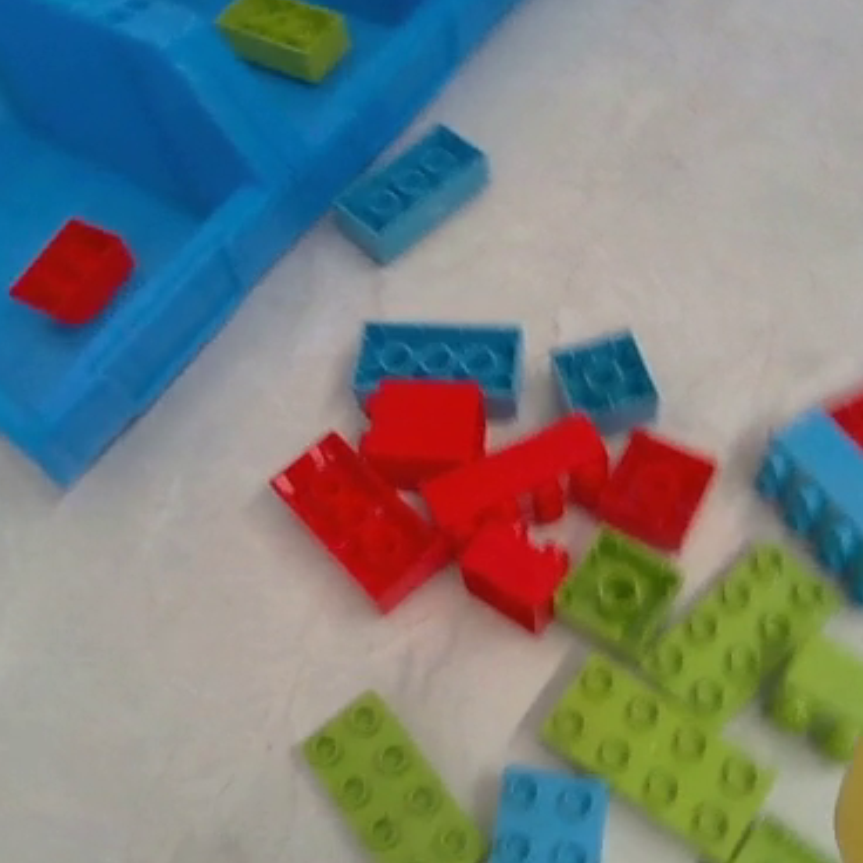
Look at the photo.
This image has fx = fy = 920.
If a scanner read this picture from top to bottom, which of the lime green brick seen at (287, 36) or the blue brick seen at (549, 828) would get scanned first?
the lime green brick
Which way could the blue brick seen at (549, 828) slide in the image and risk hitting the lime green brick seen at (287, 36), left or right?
left
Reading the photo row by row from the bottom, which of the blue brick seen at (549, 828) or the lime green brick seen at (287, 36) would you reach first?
the blue brick
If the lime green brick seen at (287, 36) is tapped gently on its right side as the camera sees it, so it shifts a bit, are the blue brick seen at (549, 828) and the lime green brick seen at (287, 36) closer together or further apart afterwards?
further apart
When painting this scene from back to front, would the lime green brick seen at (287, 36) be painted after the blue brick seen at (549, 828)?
no
